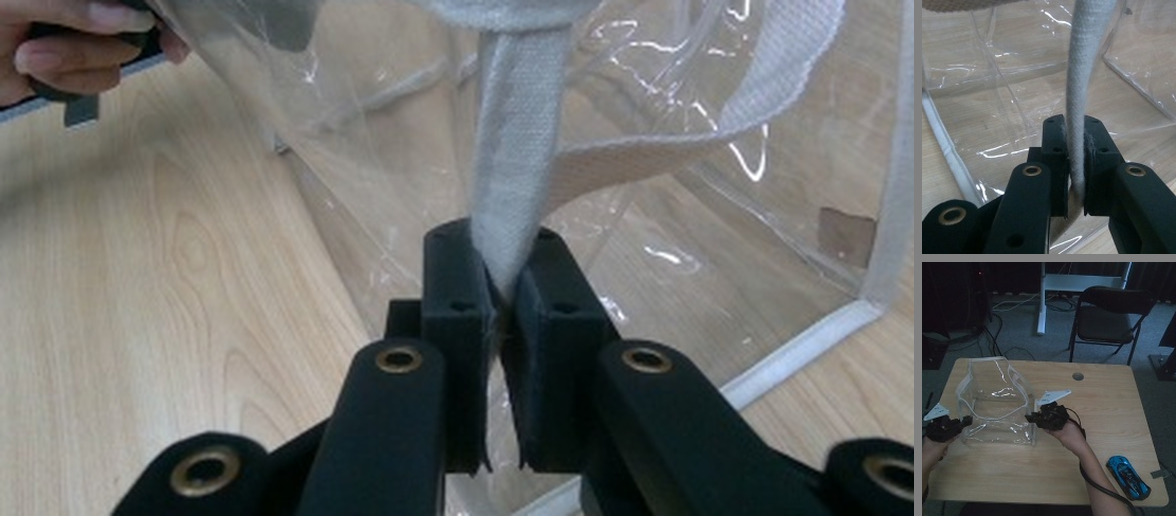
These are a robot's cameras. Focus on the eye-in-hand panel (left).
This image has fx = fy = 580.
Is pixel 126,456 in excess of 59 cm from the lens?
no

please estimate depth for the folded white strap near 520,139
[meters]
0.083 m

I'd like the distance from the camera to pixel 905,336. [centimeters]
25.1 cm

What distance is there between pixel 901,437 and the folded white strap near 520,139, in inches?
9.1 in

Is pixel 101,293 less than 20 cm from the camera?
no

